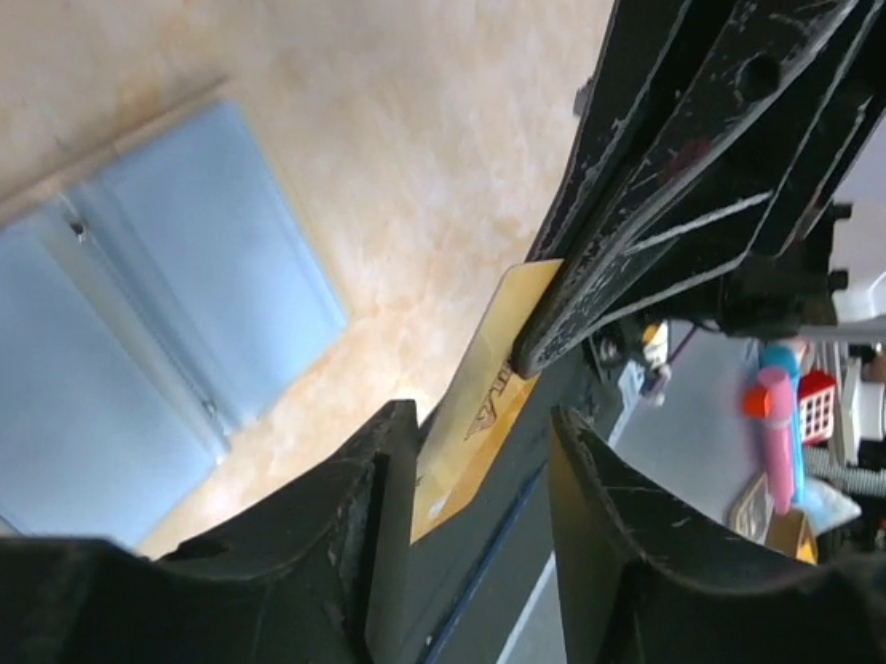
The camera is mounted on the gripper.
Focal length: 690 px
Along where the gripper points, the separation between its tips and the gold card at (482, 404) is 1.4 centimetres.
